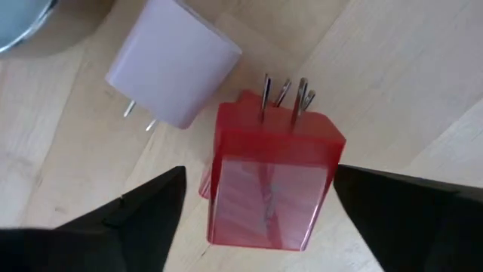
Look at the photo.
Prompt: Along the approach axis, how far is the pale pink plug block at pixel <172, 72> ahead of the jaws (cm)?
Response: Looking down the gripper's axis, the fingertips are behind the pale pink plug block at pixel <172, 72> by 0.6 centimeters.

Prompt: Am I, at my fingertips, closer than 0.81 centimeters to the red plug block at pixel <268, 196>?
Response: no

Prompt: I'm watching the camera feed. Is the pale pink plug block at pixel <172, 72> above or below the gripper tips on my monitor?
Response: The pale pink plug block at pixel <172, 72> appears above the gripper tips in the image.

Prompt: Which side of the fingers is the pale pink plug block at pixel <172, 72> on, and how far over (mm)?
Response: The arm's lateral step to align the jaws with the pale pink plug block at pixel <172, 72> is 38 millimeters left.

